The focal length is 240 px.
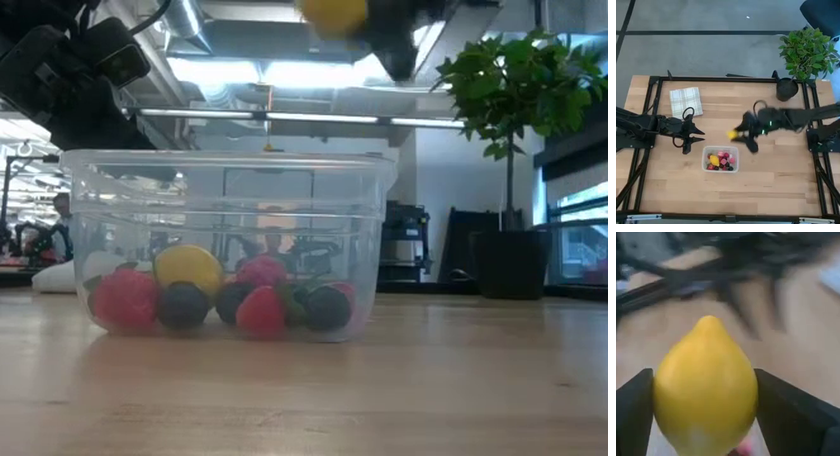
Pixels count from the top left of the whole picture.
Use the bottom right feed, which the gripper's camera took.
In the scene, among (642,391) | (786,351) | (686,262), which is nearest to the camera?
(642,391)

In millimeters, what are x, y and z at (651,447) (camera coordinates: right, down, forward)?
(-107, 146, 319)

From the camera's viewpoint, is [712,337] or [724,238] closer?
[712,337]

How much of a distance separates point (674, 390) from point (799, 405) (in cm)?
4.1

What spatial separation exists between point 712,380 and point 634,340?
432mm

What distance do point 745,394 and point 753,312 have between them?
341 millimetres

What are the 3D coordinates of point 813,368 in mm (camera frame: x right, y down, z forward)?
(107, 31, 334)

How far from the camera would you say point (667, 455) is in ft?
1.01

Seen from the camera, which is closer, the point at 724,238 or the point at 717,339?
the point at 717,339

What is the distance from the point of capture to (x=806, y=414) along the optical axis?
0.225 ft

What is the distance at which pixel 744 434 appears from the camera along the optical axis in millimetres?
96

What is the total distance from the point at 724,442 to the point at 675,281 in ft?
1.58

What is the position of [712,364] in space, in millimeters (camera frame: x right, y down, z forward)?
(-6, 7, 86)

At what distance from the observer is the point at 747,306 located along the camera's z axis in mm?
434

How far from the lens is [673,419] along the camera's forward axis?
8.6 cm

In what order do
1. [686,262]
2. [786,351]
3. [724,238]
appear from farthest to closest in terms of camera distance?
1. [686,262]
2. [786,351]
3. [724,238]

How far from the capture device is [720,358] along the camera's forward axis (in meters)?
0.09

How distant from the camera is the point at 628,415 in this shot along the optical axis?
0.07 meters

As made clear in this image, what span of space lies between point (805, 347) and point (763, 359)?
5.9cm

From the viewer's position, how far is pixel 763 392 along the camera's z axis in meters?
0.09

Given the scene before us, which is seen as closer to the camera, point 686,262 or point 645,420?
point 645,420

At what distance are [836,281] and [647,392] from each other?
0.36 metres

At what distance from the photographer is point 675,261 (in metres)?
0.58
